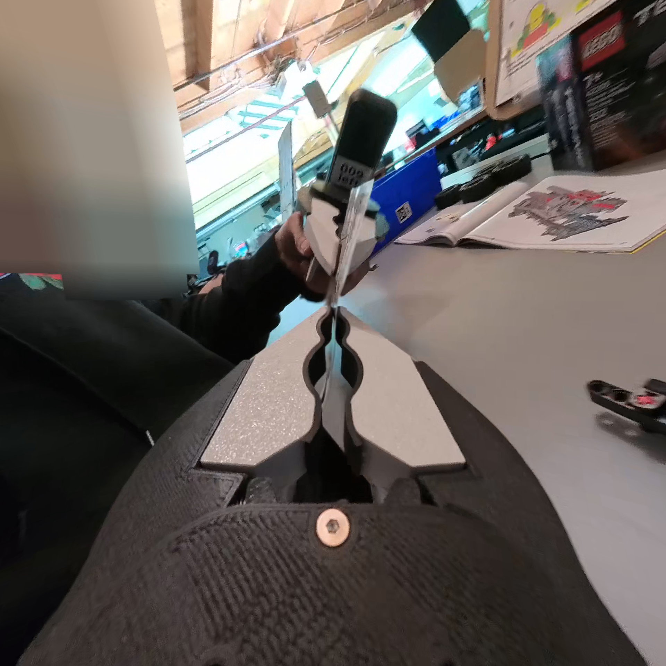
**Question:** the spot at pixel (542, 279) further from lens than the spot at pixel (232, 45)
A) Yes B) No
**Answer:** B) No

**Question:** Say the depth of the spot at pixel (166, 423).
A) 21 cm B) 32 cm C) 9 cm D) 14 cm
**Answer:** A) 21 cm

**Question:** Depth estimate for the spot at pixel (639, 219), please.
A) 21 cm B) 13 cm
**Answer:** A) 21 cm

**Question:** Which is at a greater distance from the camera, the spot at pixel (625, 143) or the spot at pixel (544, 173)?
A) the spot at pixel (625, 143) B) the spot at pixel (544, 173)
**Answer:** B) the spot at pixel (544, 173)

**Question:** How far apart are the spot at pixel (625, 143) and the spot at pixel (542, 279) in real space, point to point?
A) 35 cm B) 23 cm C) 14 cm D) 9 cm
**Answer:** B) 23 cm

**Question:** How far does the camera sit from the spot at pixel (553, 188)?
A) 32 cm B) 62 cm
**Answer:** A) 32 cm

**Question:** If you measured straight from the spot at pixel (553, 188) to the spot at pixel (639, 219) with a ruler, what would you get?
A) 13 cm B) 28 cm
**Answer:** A) 13 cm

